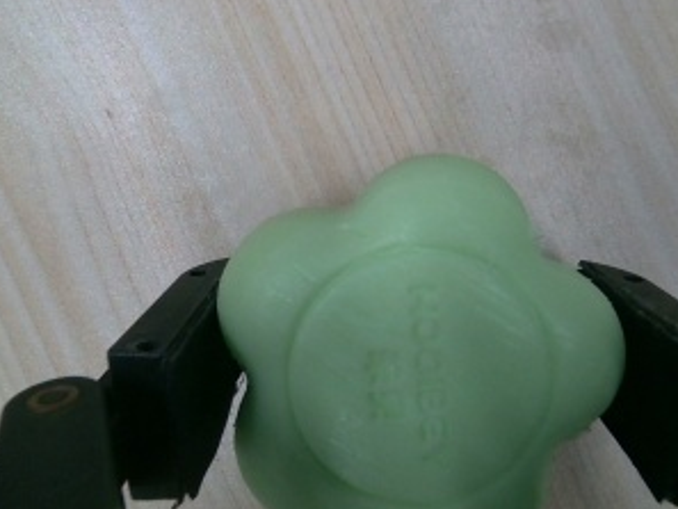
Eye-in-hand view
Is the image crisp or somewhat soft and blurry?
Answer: Somewhat soft and blurry
Could you estimate how far the green flower-shaped soap at (421, 357) is from the camera? Round it. Write numbers in words.
Answer: six centimetres
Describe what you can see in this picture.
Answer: A green flower-shaped object with faint raised or stamped lettering sits between two black gripper fingers above a light wood-grain surface.
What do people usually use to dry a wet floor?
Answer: A mop or a towel
How far does the camera sit from the point at (215, 195)? Round it. Write numbers in words.
Answer: ten centimetres
Say whether the point at (400, 26) is located less than 20 centimetres from the camera that shot this.
Answer: yep
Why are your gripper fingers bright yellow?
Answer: They aren't yellow; the gripper fingers are black.
What's the camera depth reading for the point at (160, 147)? Round it. Write numbers in words.
Answer: ten centimetres
